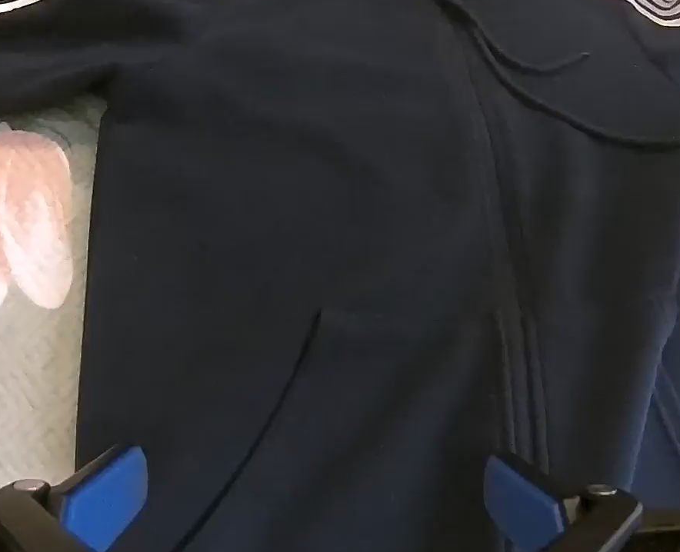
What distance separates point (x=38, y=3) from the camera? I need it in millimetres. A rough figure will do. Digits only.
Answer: 396
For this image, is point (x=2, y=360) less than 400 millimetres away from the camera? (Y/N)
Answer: Y
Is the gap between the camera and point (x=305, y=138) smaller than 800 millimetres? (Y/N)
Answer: Y
